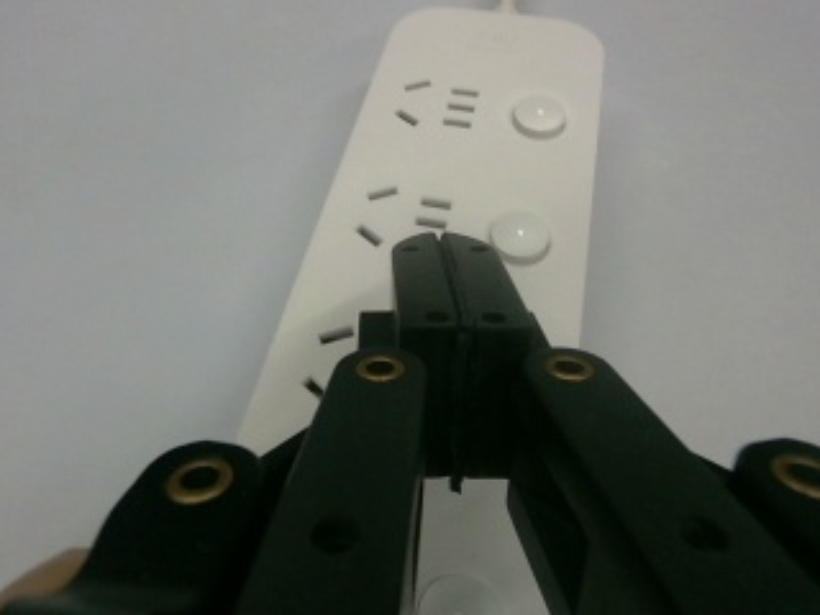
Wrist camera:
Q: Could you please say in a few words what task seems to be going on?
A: Possibly pressing a power strip button
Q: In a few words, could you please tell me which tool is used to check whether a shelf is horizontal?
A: A spirit level
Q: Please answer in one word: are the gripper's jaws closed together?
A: Yes
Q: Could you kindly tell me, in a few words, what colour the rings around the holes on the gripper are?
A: Gold or brass
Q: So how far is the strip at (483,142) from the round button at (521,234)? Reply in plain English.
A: Straight-line distance, the strip at (483,142) to the round button at (521,234): 36 mm.
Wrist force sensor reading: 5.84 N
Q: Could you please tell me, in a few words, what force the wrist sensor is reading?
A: 5.84 N
